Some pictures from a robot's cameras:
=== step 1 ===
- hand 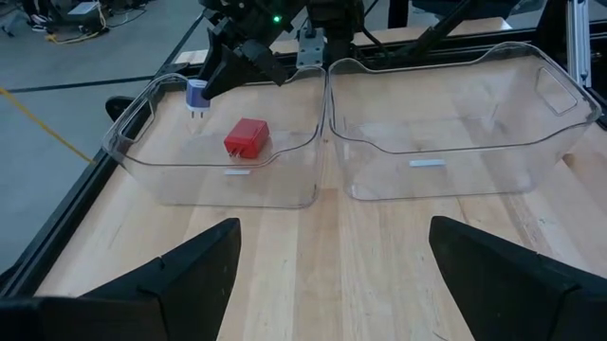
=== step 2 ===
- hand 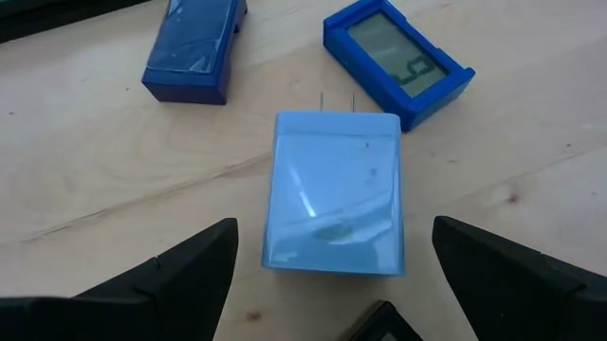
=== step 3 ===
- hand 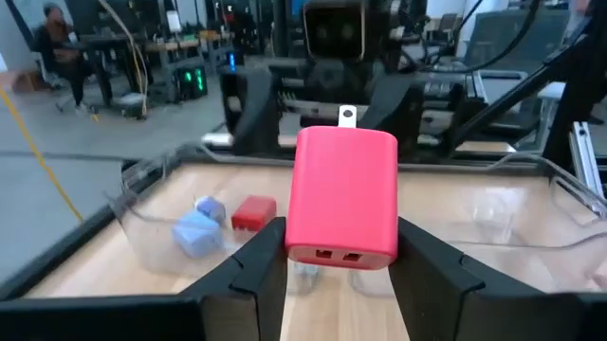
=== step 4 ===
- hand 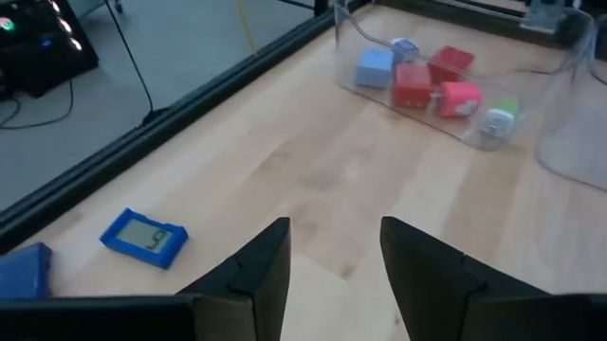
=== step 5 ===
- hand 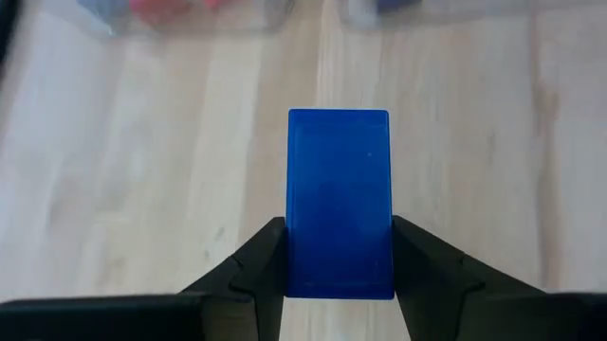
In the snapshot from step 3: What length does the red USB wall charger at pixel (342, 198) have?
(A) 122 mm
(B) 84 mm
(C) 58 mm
C

